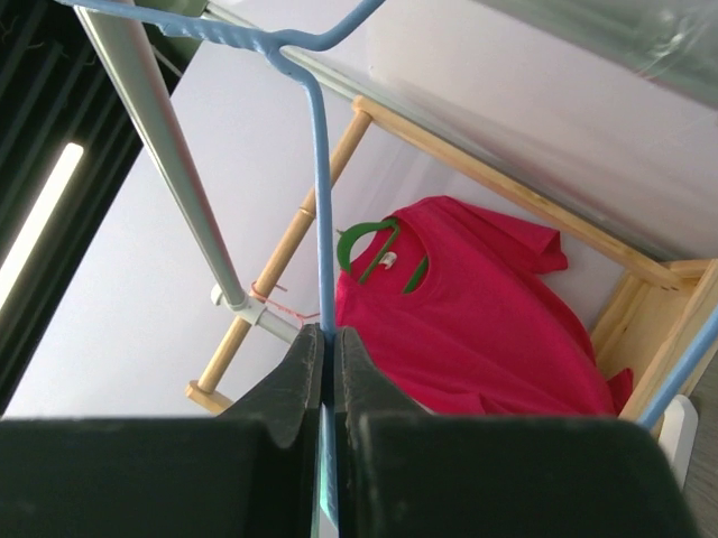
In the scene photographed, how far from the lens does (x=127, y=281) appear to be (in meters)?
0.905

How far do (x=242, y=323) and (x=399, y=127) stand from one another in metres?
0.386

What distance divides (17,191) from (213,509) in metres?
2.755

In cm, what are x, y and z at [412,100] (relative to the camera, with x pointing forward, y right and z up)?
(78.8, 8.5, 27.2)

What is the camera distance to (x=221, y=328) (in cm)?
90.1

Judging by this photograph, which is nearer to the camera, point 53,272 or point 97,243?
point 97,243

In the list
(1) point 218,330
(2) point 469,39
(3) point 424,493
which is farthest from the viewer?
(1) point 218,330

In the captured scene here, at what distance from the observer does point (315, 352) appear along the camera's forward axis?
0.112 metres

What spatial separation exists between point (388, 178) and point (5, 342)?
8.961 feet

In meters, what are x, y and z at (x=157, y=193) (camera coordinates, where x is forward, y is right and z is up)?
(0.894, -0.378, 0.142)

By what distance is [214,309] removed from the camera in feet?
2.953

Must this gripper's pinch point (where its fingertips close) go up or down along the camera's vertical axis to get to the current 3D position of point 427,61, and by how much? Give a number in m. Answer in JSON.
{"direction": "up", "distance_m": 0.289}

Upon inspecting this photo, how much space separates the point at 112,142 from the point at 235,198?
2113mm

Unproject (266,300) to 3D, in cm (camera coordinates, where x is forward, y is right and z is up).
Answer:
(75.6, -14.6, -5.0)

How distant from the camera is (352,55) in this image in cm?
74.0

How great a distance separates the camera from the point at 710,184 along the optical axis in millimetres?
524

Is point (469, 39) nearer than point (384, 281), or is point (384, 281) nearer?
point (469, 39)

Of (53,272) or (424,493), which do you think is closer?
(424,493)

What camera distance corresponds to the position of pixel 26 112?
6.688 ft

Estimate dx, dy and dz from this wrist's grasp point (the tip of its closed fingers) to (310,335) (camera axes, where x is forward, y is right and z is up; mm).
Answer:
(-24, -3, 3)

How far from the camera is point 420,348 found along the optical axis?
2.181 ft

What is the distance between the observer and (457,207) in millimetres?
834

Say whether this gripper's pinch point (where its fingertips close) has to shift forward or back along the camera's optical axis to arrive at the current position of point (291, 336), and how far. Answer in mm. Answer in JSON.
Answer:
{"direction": "forward", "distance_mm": 396}

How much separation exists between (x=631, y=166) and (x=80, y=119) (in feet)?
8.036

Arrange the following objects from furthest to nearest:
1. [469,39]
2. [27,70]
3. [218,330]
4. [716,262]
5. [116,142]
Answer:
[116,142], [27,70], [218,330], [716,262], [469,39]

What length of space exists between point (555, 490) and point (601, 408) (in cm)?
74.4

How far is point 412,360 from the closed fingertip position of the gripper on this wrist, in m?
0.523
